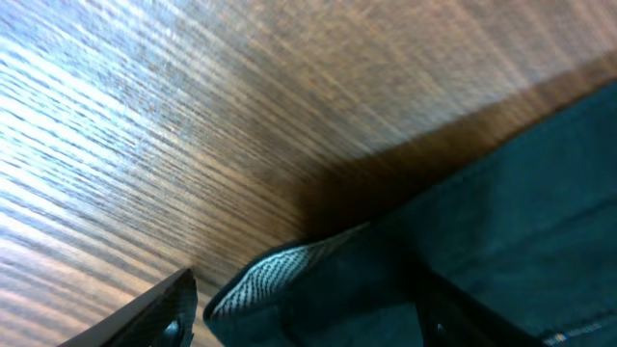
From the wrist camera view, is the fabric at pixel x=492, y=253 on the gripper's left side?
no
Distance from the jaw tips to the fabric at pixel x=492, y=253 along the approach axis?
8 millimetres
